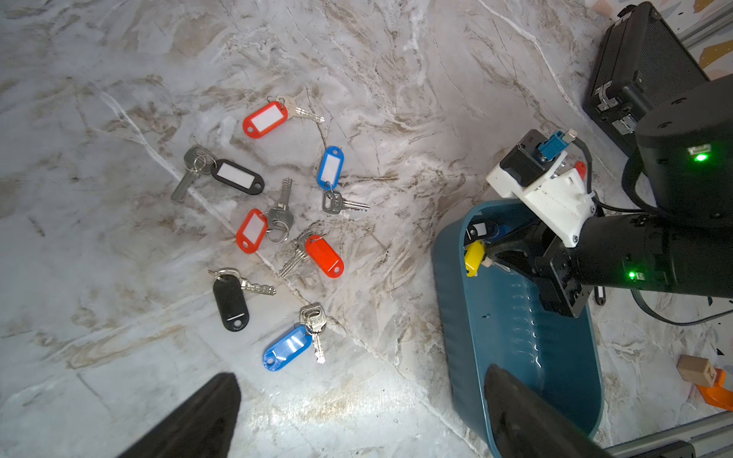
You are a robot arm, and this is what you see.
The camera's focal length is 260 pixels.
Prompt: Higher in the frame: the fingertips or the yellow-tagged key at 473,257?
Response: the yellow-tagged key at 473,257

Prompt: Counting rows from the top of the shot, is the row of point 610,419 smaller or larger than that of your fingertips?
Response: larger

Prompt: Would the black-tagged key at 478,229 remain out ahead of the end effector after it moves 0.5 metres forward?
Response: nope

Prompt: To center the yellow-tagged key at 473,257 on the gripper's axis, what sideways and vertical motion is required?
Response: right by 0.131 metres, down by 0.069 metres

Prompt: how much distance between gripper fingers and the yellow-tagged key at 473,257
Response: 0.248 metres

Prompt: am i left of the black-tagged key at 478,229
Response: yep

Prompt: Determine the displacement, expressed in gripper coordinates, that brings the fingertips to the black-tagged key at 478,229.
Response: right by 0.143 metres, down by 0.047 metres, forward by 0.226 metres

